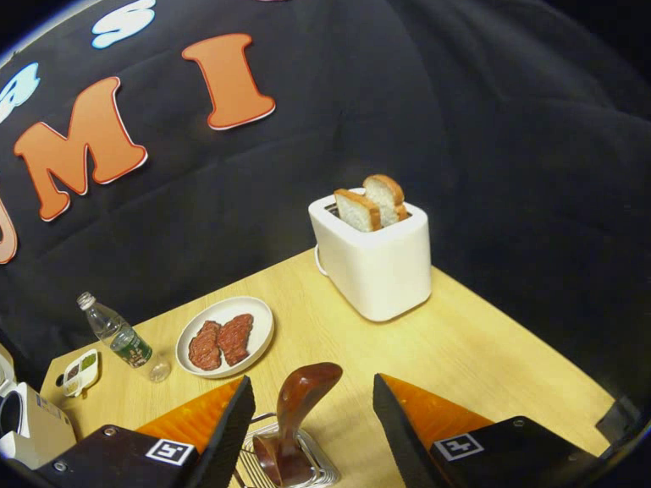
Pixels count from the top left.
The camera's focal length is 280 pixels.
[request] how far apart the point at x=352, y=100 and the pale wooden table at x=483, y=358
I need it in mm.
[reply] They're about 716 mm apart.
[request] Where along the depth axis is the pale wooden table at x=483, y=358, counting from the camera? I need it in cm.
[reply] Somewhere near 29.7 cm.
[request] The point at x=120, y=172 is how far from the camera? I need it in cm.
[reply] 51.1 cm from the camera.
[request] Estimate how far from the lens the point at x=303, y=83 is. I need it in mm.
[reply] Looks like 591 mm.
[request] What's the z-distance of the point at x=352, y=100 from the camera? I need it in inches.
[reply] About 25.4 in from the camera.
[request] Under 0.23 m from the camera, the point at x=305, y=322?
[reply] no
